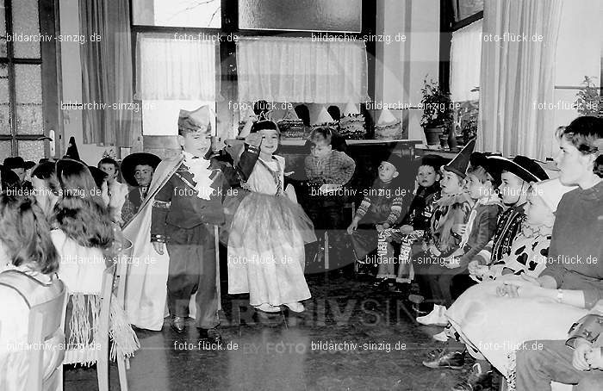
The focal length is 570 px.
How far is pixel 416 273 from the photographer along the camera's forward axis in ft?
13.2

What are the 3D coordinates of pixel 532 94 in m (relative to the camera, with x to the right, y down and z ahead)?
(1.58, -0.69, 3.92)

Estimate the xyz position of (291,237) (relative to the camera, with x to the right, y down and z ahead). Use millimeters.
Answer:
(-71, 300, 4133)

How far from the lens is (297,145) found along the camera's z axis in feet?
19.7

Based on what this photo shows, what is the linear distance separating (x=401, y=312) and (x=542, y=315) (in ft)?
6.83

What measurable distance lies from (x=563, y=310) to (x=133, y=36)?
5.51 metres

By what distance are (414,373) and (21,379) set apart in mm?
1971

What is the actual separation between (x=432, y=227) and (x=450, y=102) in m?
2.41

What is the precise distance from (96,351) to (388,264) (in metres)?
2.89

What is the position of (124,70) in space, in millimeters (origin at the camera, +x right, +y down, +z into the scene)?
(-1891, -1339, 6141)

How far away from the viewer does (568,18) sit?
12.7ft

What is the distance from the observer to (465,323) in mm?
2256

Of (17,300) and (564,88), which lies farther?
(564,88)

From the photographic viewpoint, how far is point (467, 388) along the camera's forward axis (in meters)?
2.77

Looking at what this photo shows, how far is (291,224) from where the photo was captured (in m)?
4.16

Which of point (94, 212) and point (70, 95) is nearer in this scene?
point (94, 212)

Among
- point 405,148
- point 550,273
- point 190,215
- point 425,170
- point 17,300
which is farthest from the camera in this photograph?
point 405,148

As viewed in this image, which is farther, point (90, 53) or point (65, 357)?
point (90, 53)

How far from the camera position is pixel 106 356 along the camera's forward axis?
2430 mm

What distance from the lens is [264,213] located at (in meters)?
4.07

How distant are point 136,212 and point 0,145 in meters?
2.66

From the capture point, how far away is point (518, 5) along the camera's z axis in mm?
4109

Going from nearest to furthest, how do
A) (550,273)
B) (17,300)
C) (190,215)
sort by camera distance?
(17,300)
(550,273)
(190,215)
